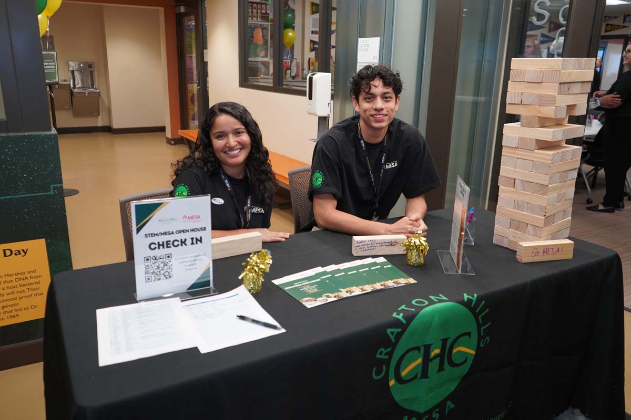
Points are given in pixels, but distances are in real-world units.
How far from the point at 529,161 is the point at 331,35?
3445mm

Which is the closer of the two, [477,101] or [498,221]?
[498,221]

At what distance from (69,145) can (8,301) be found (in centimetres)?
752

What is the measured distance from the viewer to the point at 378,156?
91.6 inches

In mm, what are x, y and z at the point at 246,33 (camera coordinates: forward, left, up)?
(6535, 946, 2412)

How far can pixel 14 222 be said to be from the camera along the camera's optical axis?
2299mm

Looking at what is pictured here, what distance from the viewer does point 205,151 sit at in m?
2.04

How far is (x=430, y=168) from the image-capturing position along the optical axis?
7.86 ft

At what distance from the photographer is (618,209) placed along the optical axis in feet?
17.1

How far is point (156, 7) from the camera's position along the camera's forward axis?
8945 millimetres

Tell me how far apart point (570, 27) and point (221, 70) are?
5.25 metres

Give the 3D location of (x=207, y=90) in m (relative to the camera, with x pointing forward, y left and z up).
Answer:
(8.51, 1.91, 2.14)

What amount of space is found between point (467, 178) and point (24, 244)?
3.13 meters

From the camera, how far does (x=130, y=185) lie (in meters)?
6.15

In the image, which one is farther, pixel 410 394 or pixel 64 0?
pixel 64 0

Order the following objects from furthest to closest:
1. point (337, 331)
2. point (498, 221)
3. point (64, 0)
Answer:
point (64, 0) > point (498, 221) > point (337, 331)

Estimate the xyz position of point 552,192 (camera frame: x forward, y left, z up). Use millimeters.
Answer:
(1815, -902, 65)

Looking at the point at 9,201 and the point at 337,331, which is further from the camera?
the point at 9,201

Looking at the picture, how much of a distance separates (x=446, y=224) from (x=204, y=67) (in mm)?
7316

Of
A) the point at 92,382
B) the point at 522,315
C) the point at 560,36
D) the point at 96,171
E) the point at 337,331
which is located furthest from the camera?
the point at 96,171

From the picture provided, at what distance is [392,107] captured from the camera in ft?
7.32

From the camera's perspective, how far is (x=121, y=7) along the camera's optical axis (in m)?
9.79

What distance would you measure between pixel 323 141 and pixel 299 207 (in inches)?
17.2
